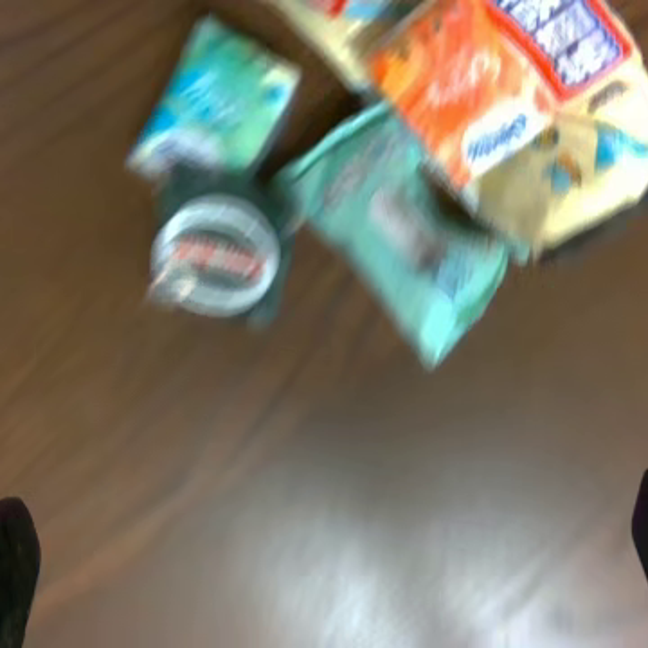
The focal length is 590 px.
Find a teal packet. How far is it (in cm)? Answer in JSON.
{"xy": [429, 263], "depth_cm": 28.0}
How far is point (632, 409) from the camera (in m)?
0.328
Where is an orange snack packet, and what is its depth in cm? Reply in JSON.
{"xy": [458, 78], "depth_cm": 25.2}
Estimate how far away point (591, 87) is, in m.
0.255
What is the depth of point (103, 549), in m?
0.331
